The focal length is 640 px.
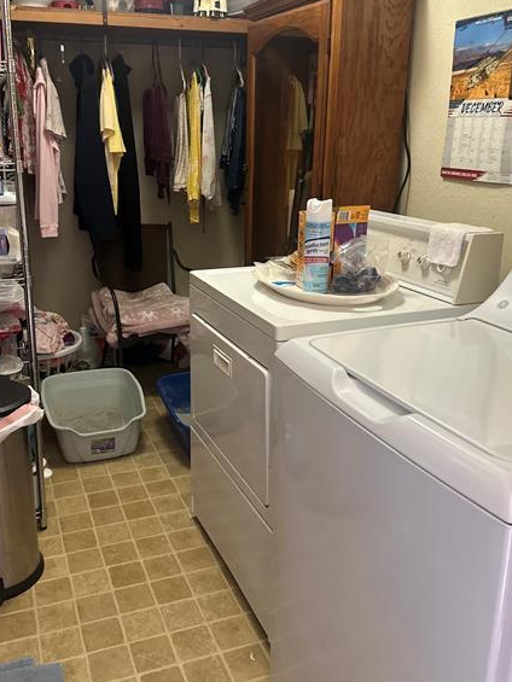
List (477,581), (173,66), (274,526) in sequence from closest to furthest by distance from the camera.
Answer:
1. (477,581)
2. (274,526)
3. (173,66)

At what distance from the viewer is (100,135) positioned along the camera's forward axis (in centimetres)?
304

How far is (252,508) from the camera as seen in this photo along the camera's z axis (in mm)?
1805

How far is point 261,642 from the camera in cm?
185

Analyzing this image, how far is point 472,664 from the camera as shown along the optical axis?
90cm

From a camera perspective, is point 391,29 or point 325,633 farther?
point 391,29

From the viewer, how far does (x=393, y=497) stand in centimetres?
104

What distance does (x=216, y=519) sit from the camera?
2128 mm

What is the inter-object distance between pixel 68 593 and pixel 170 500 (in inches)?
23.2

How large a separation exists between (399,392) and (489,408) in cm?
14

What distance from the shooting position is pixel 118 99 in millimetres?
3105

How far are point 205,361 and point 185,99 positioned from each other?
5.69ft

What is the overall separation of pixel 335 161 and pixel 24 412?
4.32ft

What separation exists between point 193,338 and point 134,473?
862 millimetres

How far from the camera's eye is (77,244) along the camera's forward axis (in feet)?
11.6

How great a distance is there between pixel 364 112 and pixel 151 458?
1652 millimetres

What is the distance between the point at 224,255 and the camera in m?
3.86

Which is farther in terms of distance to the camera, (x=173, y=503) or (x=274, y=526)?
(x=173, y=503)

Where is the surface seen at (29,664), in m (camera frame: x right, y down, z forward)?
(-0.61, 0.87, 1.73)

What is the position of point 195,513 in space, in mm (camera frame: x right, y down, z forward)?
(-225, 632, 2373)

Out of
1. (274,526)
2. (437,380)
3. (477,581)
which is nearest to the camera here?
(477,581)

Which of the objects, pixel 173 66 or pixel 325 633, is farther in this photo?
pixel 173 66

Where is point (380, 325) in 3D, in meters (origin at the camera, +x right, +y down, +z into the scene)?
(0.32, -0.04, 1.66)
